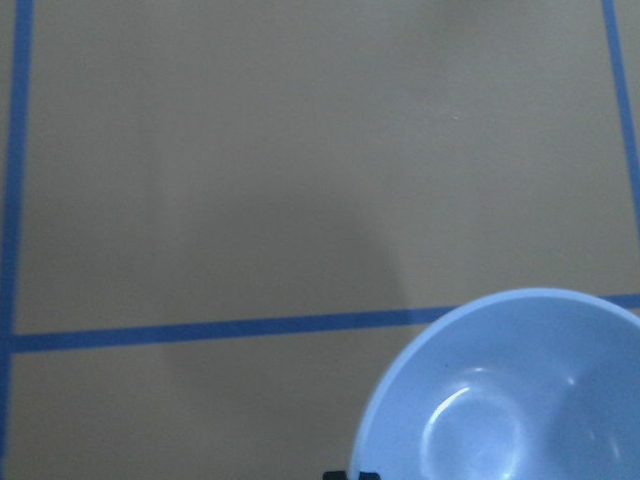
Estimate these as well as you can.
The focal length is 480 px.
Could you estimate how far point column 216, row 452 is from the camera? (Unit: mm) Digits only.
253
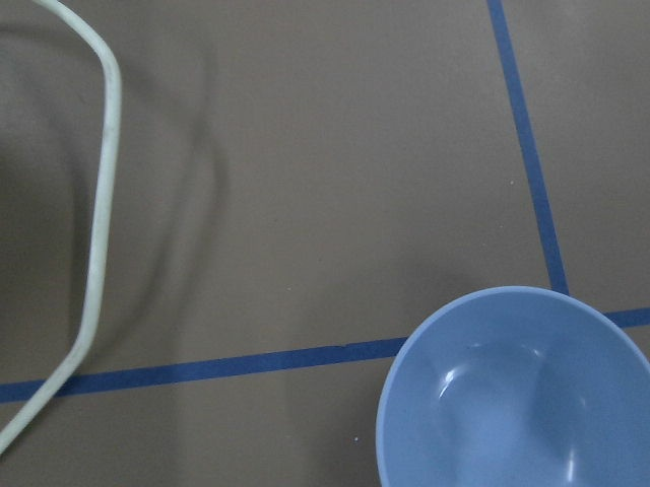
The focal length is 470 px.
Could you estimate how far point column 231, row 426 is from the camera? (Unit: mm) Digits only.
253
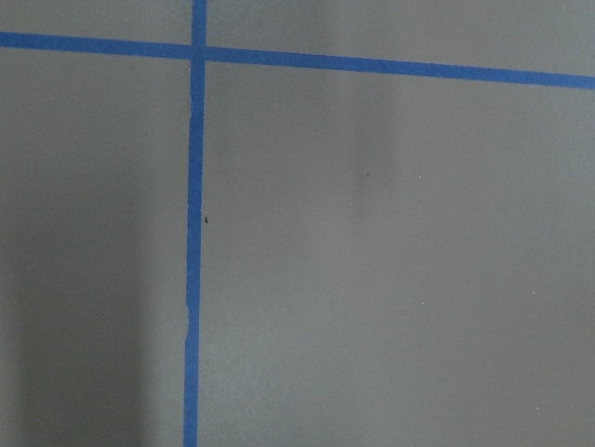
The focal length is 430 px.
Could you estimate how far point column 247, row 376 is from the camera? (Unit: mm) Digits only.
328
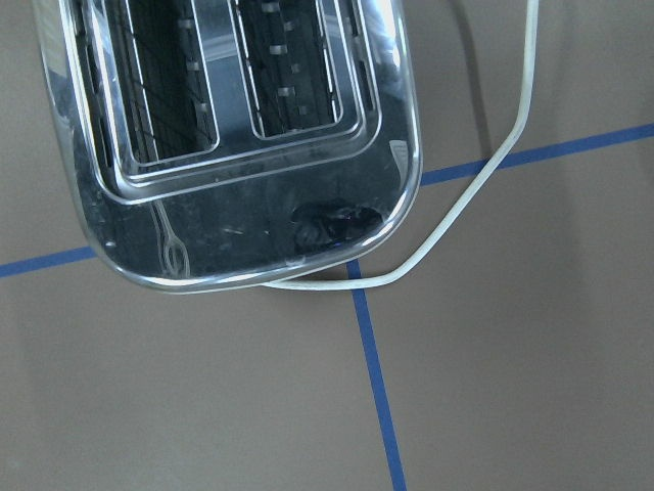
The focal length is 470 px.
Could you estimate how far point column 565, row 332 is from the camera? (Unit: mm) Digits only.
370
